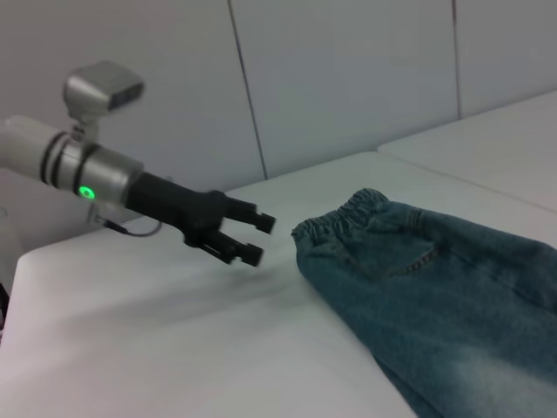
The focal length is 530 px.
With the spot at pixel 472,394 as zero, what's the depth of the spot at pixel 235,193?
approx. 48 centimetres
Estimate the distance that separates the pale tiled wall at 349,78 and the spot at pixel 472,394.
approx. 61 centimetres
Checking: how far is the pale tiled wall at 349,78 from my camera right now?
approx. 85 centimetres
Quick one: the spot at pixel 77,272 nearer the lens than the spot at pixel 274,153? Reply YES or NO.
YES
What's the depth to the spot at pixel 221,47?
approx. 77 centimetres
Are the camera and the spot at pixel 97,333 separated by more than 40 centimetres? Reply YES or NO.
YES
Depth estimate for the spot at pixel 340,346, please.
approx. 42 centimetres
